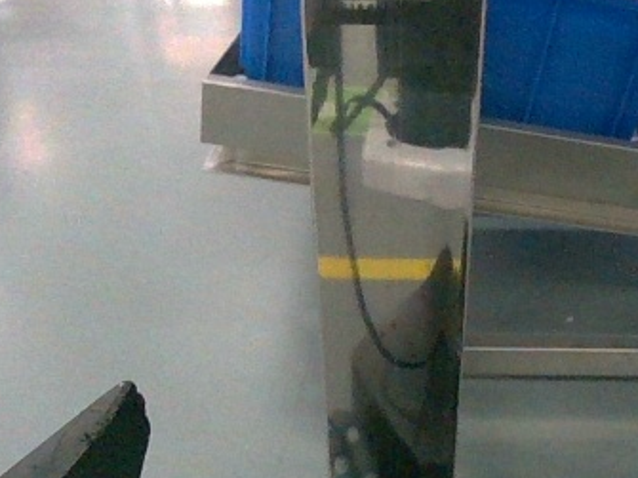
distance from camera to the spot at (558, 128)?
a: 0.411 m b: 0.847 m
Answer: b
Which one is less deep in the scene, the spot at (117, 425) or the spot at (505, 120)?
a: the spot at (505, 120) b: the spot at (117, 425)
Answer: b
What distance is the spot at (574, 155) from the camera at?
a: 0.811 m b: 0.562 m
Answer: a
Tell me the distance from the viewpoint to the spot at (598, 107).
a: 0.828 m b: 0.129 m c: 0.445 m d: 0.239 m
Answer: a
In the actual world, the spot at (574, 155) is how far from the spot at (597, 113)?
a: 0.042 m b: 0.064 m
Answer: b
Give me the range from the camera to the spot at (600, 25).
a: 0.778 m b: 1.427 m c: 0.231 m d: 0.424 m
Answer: a
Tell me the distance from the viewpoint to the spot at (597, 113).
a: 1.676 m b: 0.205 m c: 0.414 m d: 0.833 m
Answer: d
